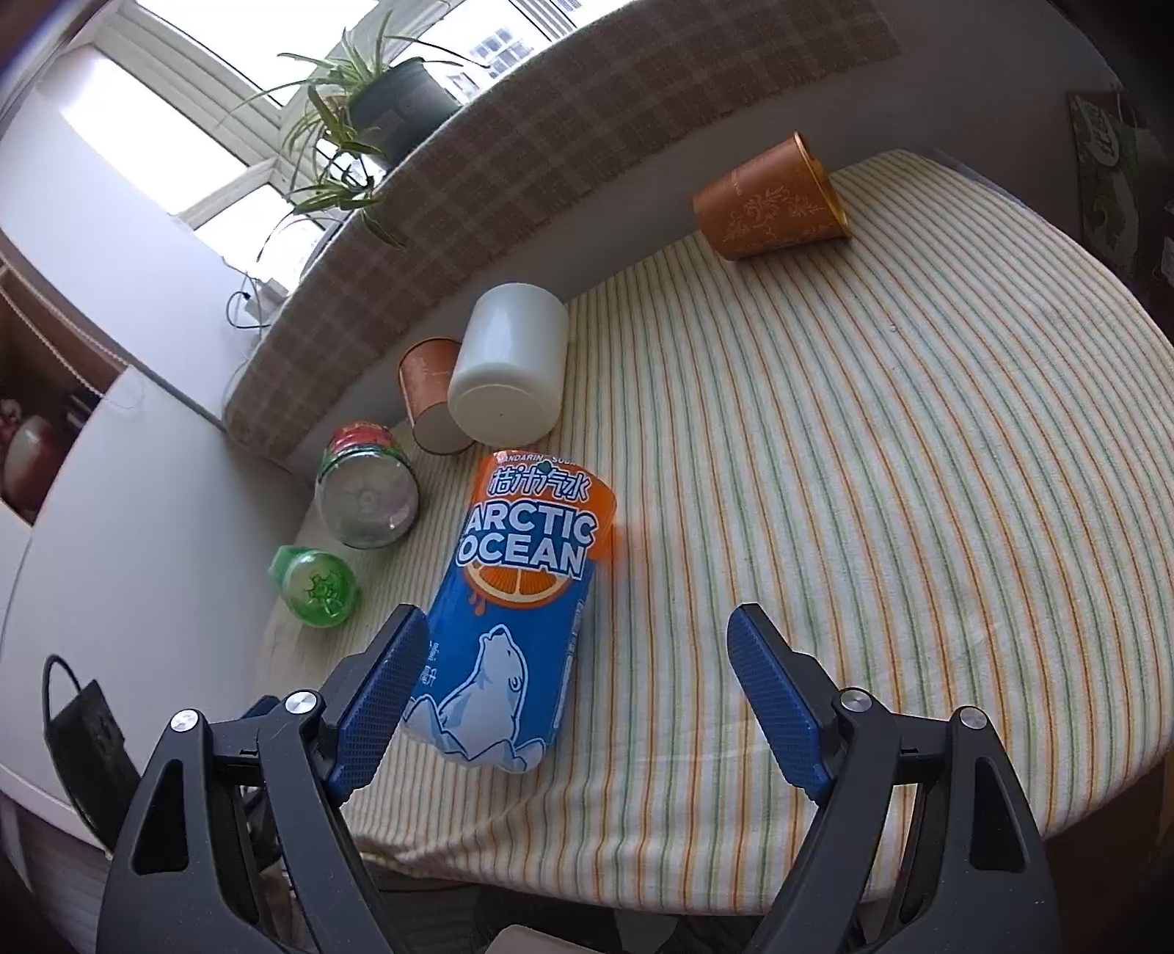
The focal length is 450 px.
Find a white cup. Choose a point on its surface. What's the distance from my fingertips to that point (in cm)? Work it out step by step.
Where the fingertips would meet: pixel (582, 614), depth ≈ 12.9 cm
White cup: pixel (511, 362), depth ≈ 24.2 cm
Ahead = object depth - fingertip depth = 24.2 - 12.9 = 11.3 cm
Right of the fingertips ≈ -3.8 cm
Down from the fingertips ≈ -10.6 cm
Total distance = √(ahead² + right² + down²) = √(11.3² + (-3.8)² + (-10.6)²) = 16.0 cm
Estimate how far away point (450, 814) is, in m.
0.178
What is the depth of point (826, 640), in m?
0.129
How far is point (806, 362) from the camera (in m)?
0.189
